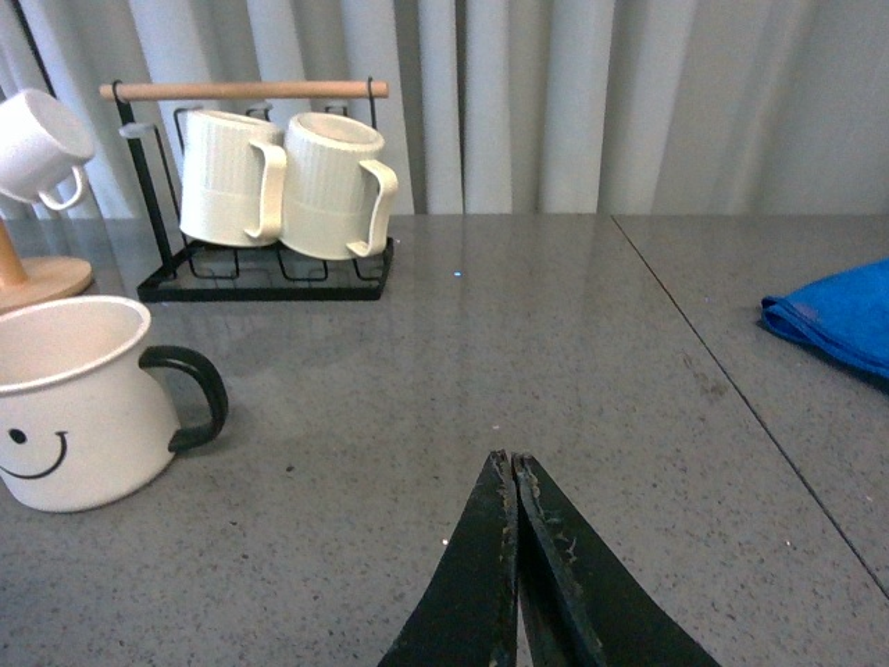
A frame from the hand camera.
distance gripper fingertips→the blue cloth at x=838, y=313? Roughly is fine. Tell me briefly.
The blue cloth is 18 inches away.

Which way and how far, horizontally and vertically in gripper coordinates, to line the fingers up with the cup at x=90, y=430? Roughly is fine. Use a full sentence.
It's 7 inches to the left and 4 inches down in the gripper's frame.

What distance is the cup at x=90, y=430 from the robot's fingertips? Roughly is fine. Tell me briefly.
approx 10 inches

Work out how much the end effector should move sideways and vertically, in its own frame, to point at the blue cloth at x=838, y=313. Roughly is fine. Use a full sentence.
Move the gripper 12 inches to the right and 5 inches down.

